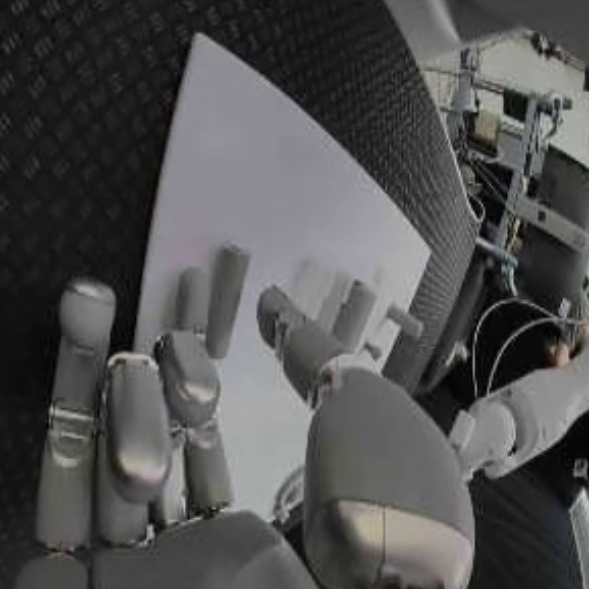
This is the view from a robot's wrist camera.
Say the depth of the point at (x=392, y=200).
1) 26 centimetres
2) 38 centimetres

1

Is the separation between the point at (x=414, y=227) and the camera under 70 centimetres?
1) Yes
2) No

1

Is the point at (x=255, y=47) less than 30 centimetres out from the lens?
1) No
2) Yes

2

